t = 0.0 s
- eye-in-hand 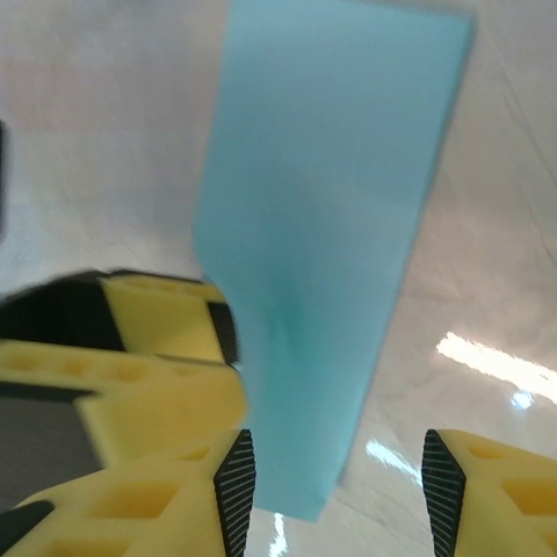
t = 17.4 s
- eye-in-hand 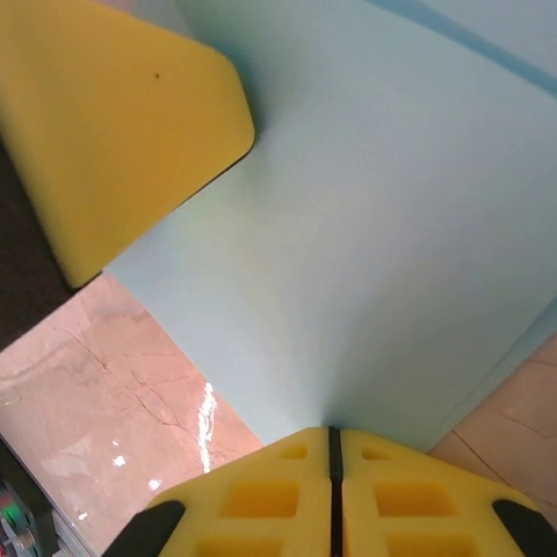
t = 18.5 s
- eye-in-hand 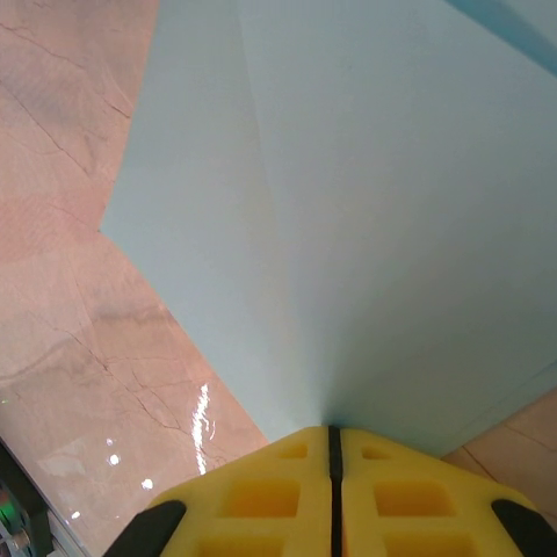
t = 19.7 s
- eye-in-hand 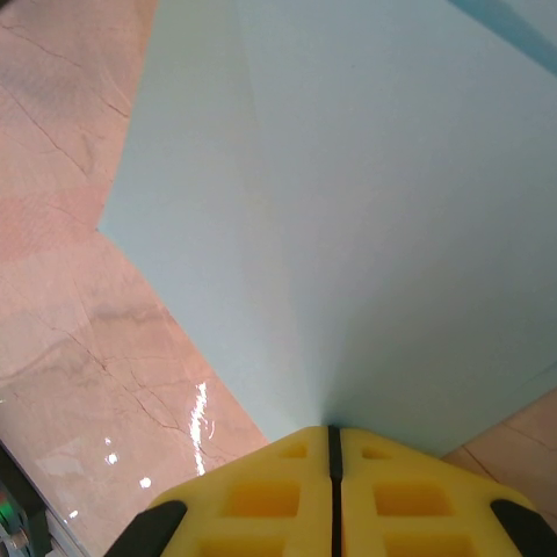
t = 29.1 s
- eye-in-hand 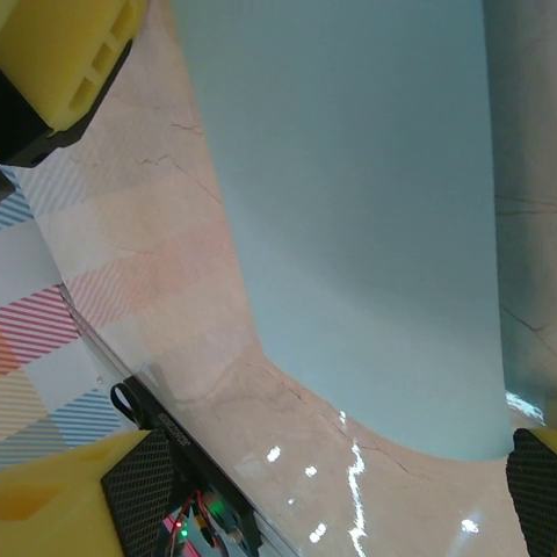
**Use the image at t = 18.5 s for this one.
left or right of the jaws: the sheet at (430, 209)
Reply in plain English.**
Should be right.

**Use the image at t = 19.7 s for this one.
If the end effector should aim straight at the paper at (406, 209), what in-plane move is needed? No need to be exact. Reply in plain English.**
Jog 1 centimeter to the right and 5 centimeters up.

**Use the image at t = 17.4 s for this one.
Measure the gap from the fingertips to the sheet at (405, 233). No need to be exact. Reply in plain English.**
Something like 5 centimeters.

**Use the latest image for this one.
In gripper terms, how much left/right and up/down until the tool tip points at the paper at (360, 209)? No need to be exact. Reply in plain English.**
About 0 centimeters to the right and 4 centimeters up.

